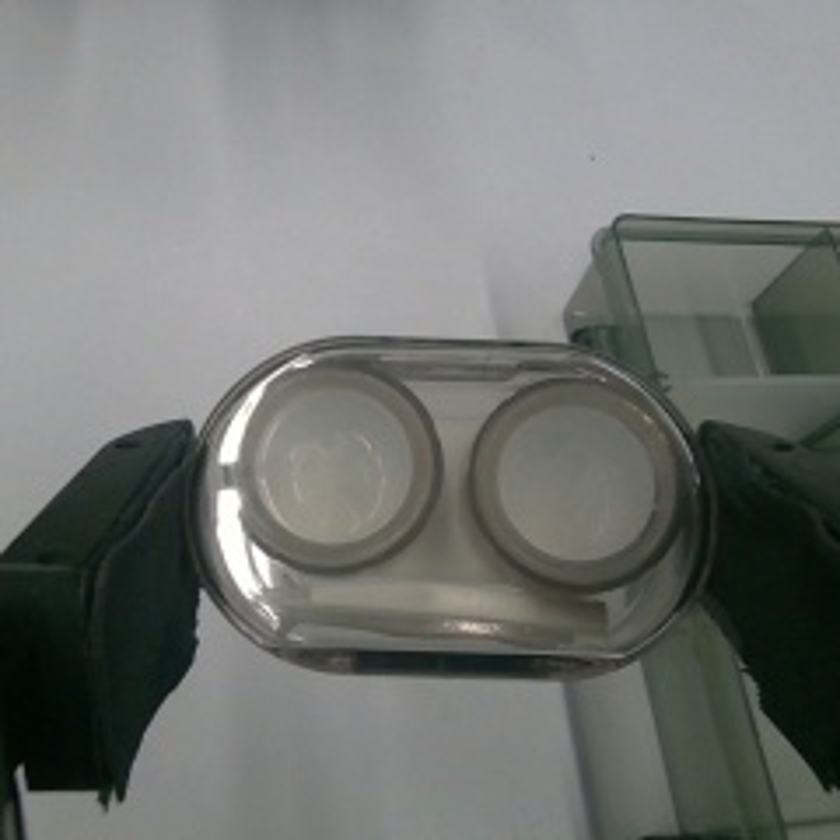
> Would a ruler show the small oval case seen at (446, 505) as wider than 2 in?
No.
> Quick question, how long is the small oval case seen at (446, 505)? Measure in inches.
2.1 in.
